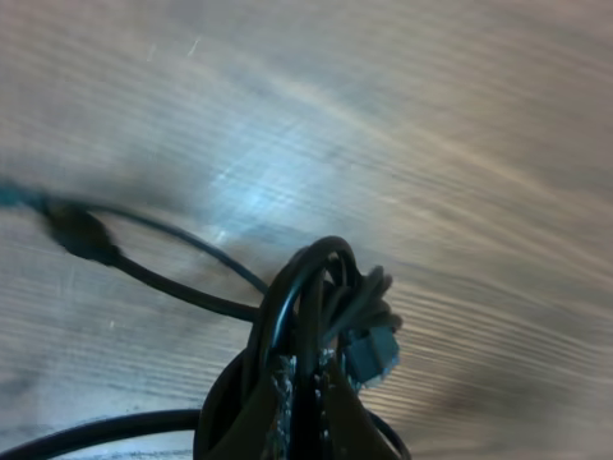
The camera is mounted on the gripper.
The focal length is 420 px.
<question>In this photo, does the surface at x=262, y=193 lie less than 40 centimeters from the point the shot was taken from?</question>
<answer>yep</answer>
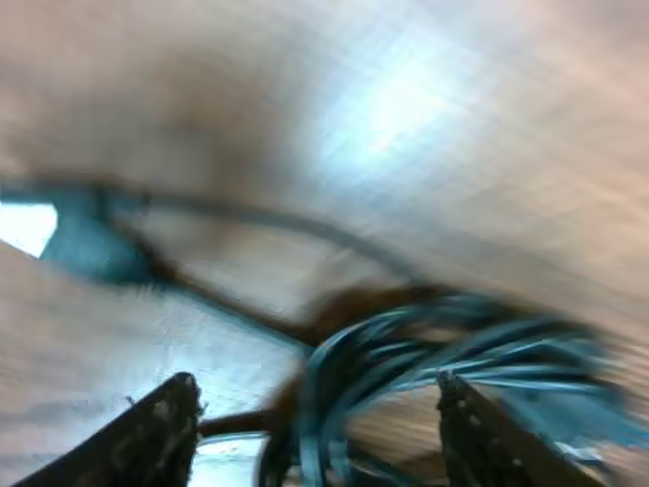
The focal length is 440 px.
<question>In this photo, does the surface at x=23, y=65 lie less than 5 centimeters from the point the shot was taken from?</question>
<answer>nope</answer>
